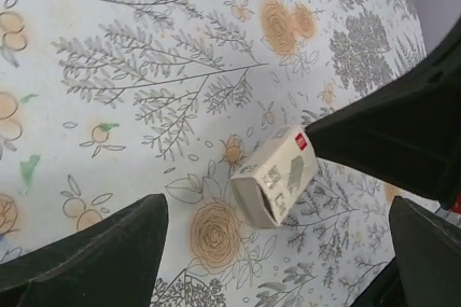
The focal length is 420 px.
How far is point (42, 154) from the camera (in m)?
0.177
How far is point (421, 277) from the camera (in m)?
0.118
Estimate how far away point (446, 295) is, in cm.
10.0
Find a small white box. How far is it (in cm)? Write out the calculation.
Position in the image: (267, 184)
Endpoints: (253, 153), (298, 198)
Apparent span = √((298 - 253)² + (198 - 153)²) = 64 px
Real span ≈ 3.3 cm
Depth = focal length · real span / apparent span = 420 · 3.3 / 64 = 21.7 cm
